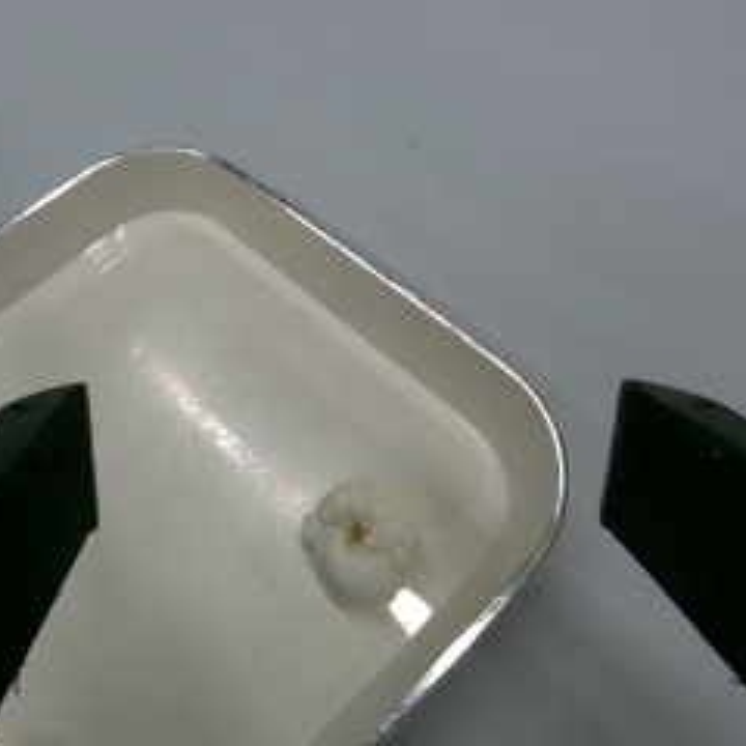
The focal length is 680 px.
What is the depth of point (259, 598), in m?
0.137
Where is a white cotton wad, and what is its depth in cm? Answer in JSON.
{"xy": [359, 539], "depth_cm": 13.0}
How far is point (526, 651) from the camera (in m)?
0.128
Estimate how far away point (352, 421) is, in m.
0.155
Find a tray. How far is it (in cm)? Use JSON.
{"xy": [281, 380], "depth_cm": 16.3}
